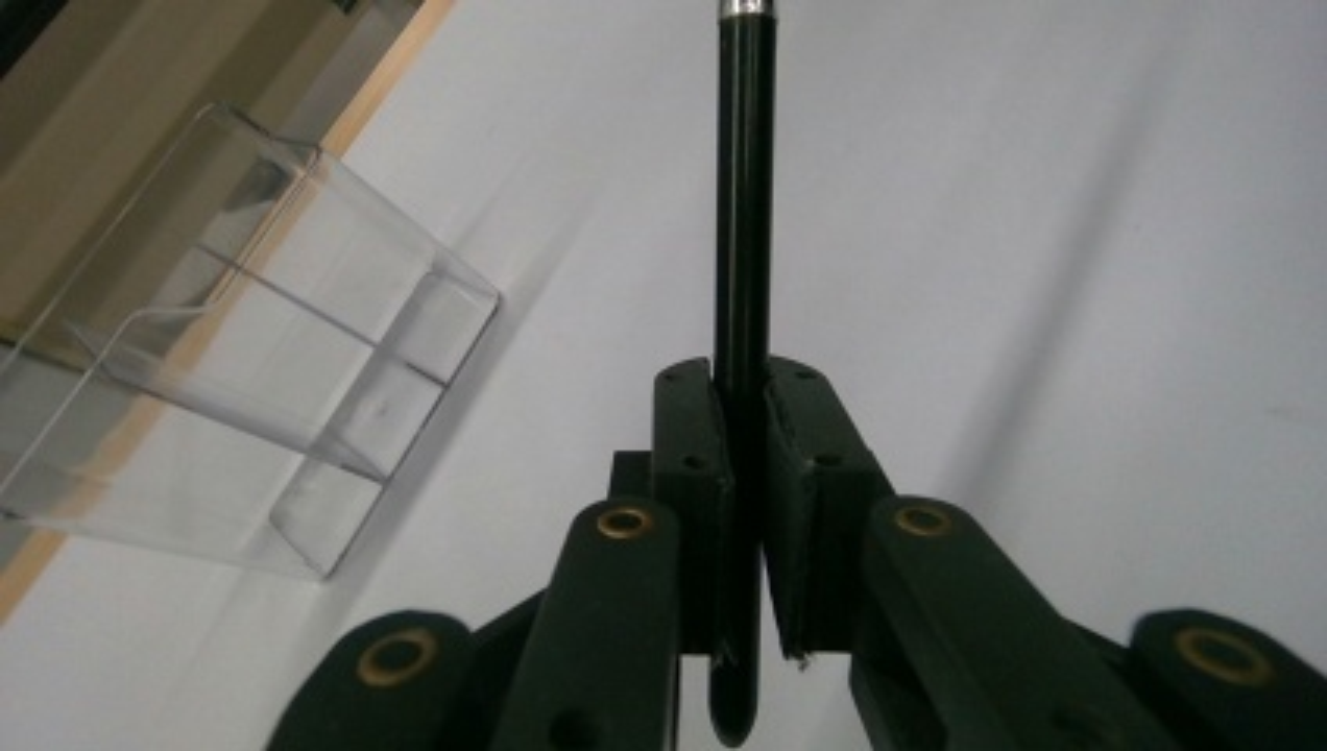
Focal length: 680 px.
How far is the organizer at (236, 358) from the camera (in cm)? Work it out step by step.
Actual span: about 12.5 cm
Edges: (120, 539), (349, 173)
Apparent span = sqrt((349 - 120)^2 + (539 - 173)^2) = 432 px
Distance = focal length * actual span / apparent span = 680 * 12.5 / 432 = 19.7 cm
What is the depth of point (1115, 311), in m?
0.159
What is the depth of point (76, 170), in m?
1.091
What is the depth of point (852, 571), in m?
0.075
